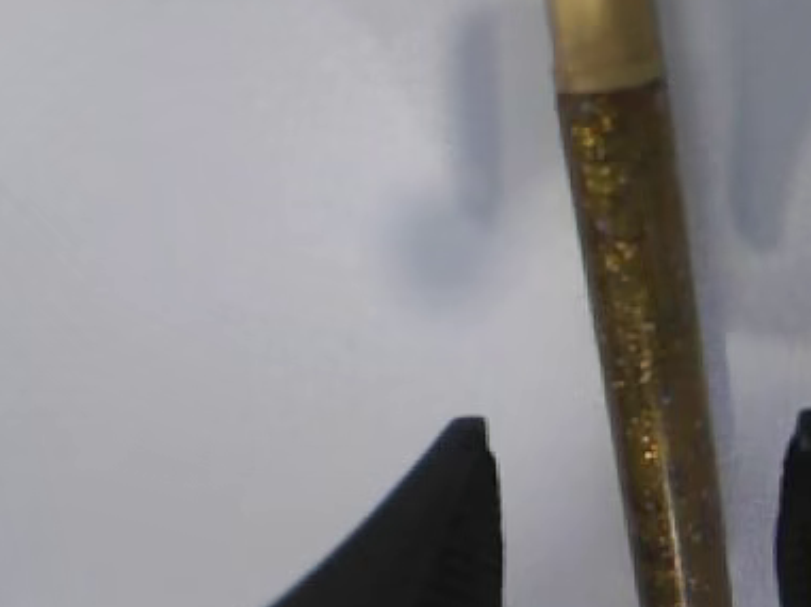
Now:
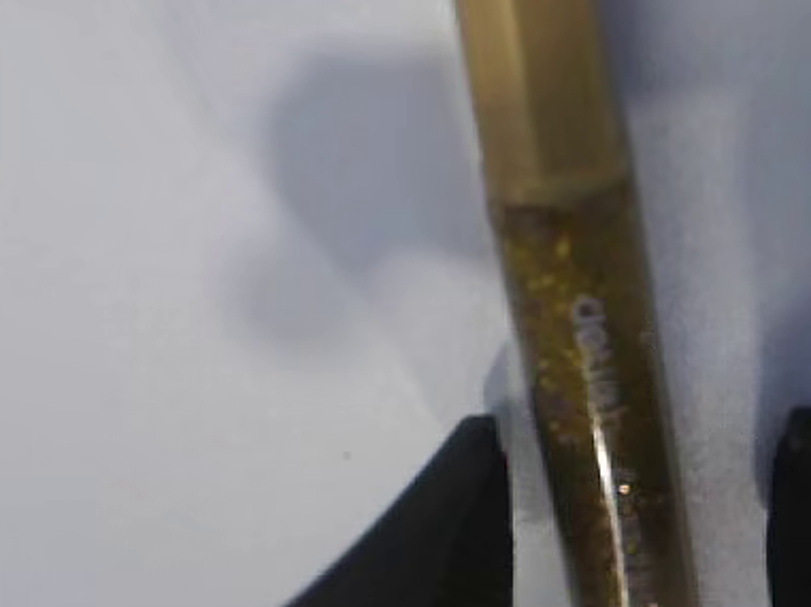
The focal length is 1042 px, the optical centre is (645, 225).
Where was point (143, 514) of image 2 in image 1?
[182, 399]
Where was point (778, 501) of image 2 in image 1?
on the gripper
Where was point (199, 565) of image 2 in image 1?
[225, 445]
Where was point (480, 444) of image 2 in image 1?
on the gripper
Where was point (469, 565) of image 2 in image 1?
on the gripper
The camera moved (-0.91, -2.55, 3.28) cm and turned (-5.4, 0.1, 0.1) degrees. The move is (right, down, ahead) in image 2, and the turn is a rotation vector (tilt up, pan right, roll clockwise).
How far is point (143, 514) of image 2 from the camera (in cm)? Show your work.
In image 1: (182, 399)
Lens distortion: small
With the camera's turn undone = (182, 399) rotated by (5.4, -0.1, -0.1) degrees = (185, 300)
Disparity in y = 300 - 514 = -214 px
Pixels from centre = 300 - 225 = 75 px
Depth = (focal length * move down - pixels from centre * move ahead) / disparity = (1042 * (-2.55) - 75 * 3.28) / (-214) = (-2657.1 - 246) / (-214) = -2903.1 / (-214) = 13.6 cm
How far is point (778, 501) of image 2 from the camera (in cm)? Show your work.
In image 1: it moves with the camera, so can't triangulate
Depth by eye ≈ 11.2 cm
